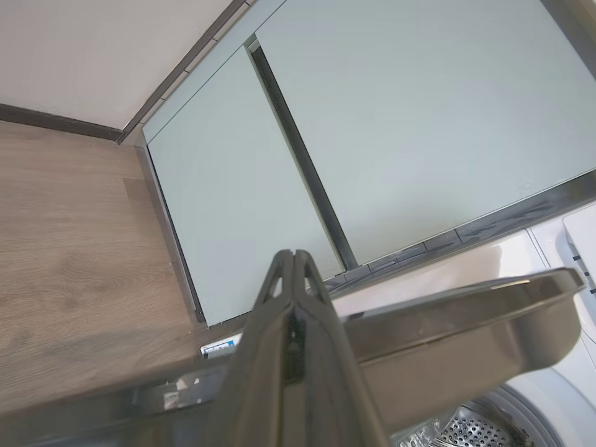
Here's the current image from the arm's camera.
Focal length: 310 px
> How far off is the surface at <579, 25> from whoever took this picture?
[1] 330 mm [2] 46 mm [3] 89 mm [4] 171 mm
1
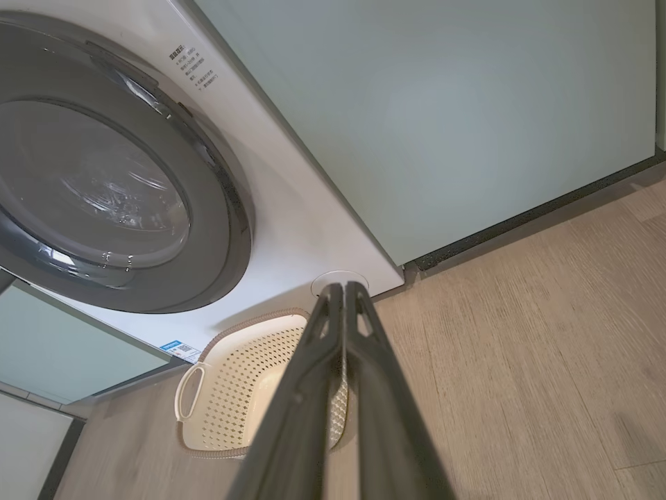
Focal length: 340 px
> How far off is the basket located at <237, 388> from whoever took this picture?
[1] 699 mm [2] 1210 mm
1
